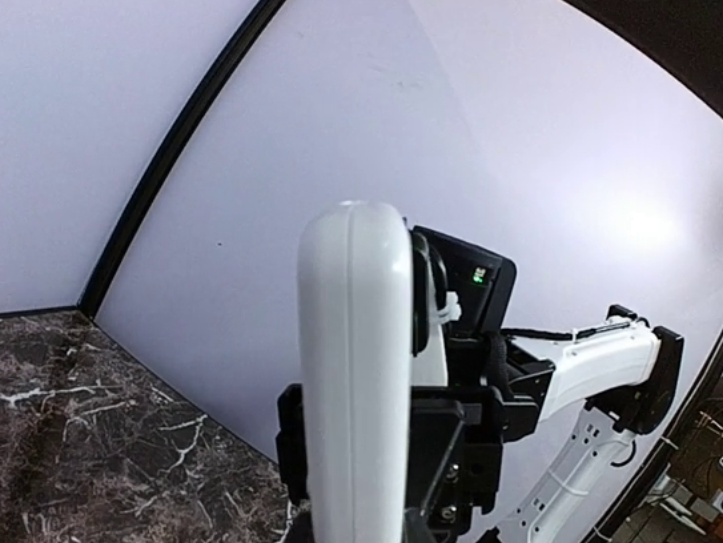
> Let me know the depth of point (376, 21). [inches] Just the number.
28.3
> I need to know which is nearer the camera, point (64, 71) or point (522, 280).
point (64, 71)
> whether point (393, 366) is farther from the viewer than point (161, 260)
(yes/no)
No
